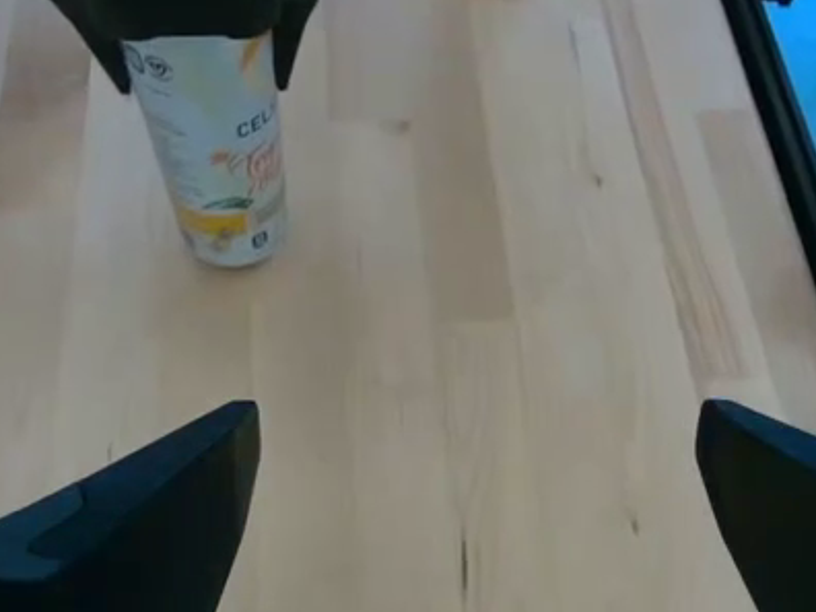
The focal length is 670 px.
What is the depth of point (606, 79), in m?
0.433
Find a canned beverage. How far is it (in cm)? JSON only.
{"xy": [205, 77], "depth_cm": 24.0}
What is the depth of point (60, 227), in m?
0.354
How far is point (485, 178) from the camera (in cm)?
39.4
